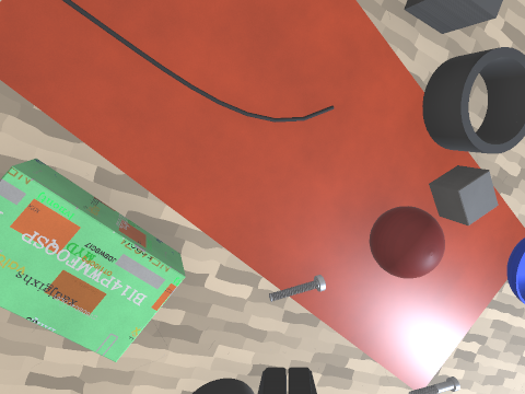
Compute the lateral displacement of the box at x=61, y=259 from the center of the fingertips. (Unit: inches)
5.5 left

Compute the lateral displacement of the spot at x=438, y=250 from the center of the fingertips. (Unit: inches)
5.1 right

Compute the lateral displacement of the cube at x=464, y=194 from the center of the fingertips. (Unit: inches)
6.6 right

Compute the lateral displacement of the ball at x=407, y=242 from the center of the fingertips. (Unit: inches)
4.0 right

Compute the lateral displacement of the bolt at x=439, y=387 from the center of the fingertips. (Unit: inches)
7.1 right

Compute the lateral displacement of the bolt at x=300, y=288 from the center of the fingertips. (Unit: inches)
0.5 right

